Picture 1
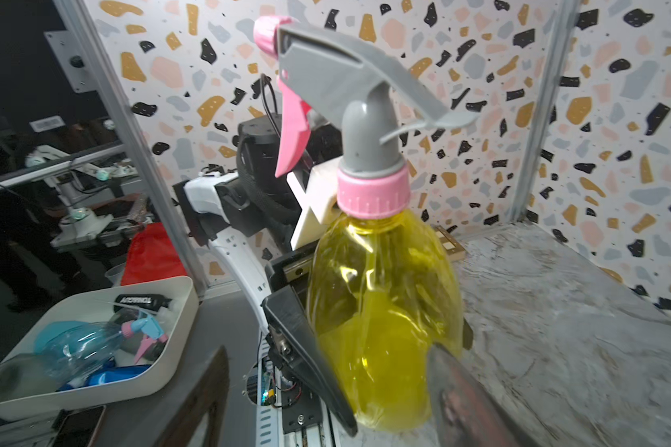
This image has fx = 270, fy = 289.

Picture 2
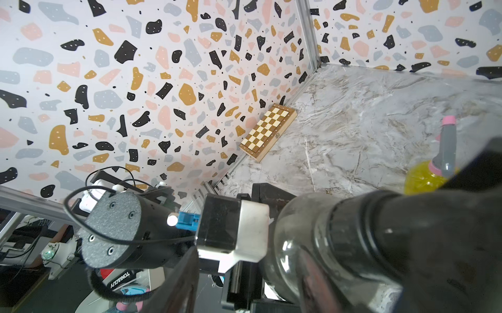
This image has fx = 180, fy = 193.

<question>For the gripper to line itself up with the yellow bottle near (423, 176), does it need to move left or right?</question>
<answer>Right.</answer>
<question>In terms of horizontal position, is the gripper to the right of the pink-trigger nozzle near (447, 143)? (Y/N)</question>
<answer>N.</answer>
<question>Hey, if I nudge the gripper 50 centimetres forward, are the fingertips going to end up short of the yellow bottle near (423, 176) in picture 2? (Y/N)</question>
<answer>N.</answer>
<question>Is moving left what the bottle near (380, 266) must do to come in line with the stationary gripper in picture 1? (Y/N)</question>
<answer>Y.</answer>
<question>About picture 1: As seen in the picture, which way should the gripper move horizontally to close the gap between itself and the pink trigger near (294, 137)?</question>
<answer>Left.</answer>
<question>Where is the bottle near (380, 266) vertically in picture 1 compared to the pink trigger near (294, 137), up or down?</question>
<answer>Down.</answer>
